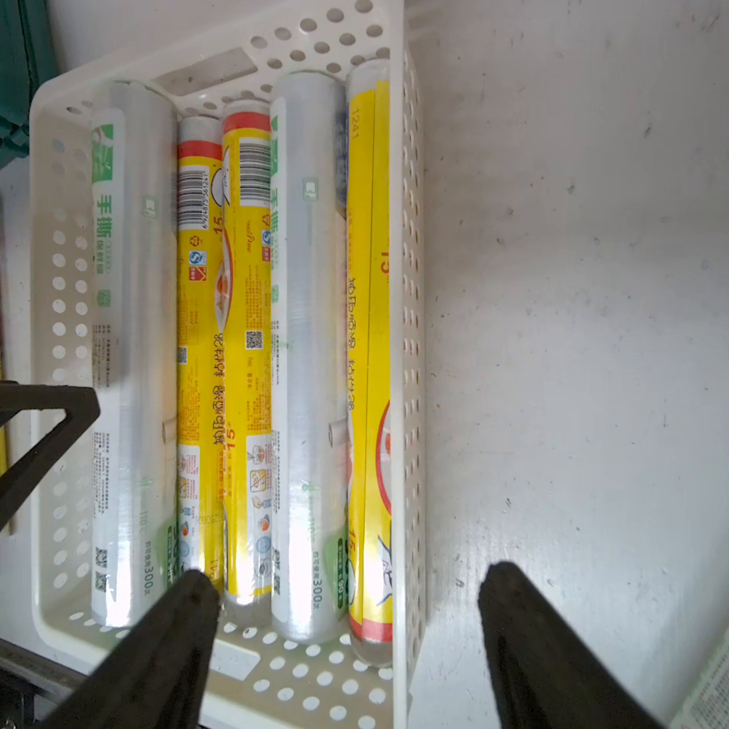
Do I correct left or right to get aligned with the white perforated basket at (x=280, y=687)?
left
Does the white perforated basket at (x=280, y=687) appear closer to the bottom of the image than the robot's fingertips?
yes
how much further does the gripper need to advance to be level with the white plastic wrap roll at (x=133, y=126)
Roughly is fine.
22 centimetres
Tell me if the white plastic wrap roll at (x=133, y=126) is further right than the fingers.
no
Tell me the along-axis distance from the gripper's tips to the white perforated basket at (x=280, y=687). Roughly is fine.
6 centimetres
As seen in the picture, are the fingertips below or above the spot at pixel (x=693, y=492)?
below
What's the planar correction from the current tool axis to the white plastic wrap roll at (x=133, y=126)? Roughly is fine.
12 centimetres to the left / 10 centimetres up
